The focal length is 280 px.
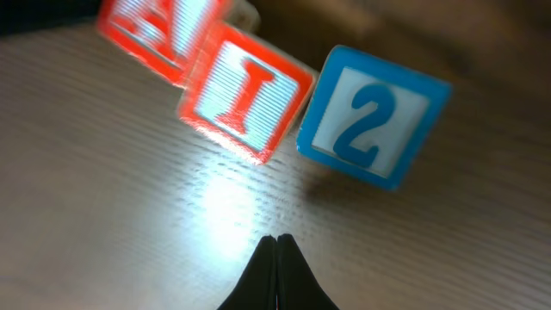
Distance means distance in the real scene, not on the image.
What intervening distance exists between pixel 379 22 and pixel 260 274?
0.276 ft

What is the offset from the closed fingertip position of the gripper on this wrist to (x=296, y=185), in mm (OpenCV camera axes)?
(10, -22, 17)

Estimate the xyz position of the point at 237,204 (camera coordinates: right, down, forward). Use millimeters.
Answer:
(-15, 22, 120)

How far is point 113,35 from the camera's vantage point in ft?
0.257

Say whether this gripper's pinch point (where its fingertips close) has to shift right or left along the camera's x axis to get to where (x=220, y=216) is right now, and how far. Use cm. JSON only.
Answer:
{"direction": "left", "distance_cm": 2.3}

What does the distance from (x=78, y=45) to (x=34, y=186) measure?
79mm

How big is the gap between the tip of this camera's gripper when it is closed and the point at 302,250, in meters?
0.029

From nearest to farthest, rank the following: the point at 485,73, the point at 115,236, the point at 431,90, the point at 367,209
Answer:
the point at 431,90 → the point at 485,73 → the point at 367,209 → the point at 115,236

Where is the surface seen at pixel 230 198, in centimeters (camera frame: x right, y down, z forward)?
(-1.8, 1.9, 12.0)

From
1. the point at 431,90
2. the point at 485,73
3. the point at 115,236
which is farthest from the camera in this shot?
the point at 115,236

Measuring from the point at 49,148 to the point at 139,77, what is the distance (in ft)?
0.206

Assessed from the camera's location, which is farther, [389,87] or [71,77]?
[71,77]

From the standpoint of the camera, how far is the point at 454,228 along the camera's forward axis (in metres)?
0.104

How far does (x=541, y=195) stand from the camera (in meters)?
0.095

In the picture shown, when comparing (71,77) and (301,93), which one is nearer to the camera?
(301,93)

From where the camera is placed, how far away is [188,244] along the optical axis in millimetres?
131

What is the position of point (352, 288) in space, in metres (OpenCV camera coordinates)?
(0.034, 0.059, 0.120)

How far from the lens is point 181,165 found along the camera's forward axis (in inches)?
4.73

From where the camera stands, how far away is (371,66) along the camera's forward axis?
0.226 ft

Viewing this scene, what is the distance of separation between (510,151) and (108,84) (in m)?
0.153

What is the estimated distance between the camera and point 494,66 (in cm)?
8.7

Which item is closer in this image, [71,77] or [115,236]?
[71,77]

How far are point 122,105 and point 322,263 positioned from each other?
0.355ft

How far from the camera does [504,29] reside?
84 millimetres

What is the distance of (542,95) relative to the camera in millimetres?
87

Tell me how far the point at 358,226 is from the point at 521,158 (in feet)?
0.194

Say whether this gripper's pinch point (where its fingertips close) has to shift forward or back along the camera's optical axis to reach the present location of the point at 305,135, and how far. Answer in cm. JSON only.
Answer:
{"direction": "back", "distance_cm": 1.8}
